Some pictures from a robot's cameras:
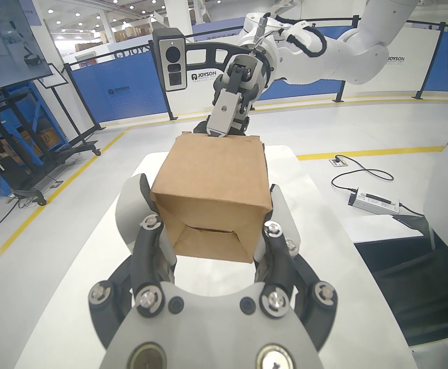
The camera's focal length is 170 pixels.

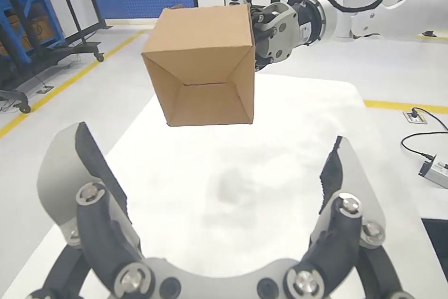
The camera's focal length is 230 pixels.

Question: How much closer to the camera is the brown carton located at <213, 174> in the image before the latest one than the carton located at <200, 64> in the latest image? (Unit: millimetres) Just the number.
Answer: 52

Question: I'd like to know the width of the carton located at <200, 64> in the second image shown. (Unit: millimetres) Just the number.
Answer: 82

